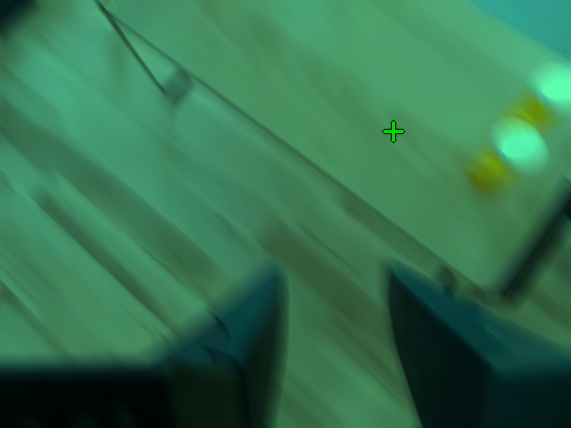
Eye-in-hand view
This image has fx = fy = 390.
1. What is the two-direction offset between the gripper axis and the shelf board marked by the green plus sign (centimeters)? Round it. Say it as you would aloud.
right: six centimetres, up: one centimetre
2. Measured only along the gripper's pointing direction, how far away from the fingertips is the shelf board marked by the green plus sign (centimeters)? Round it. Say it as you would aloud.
twenty-one centimetres
